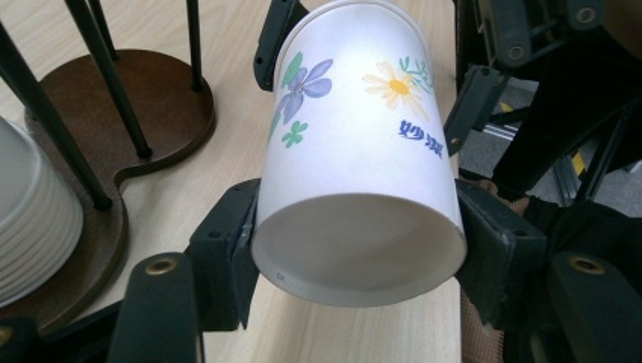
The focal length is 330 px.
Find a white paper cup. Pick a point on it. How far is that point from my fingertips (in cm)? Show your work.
Where the fingertips would meet: at (349, 203), depth: about 11.4 cm
White paper cup: at (359, 244), depth: about 7.5 cm
Ahead = object depth - fingertip depth = 7.5 - 11.4 = -3.9 cm
Right of the fingertips: about -0.1 cm
Down from the fingertips: about 0.7 cm
Distance = sqrt(ahead^2 + right^2 + down^2) = sqrt((-3.9)^2 + (-0.1)^2 + 0.7^2) = 4.0 cm
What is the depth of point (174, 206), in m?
0.191
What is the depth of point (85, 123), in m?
0.196
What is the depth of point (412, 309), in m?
0.186
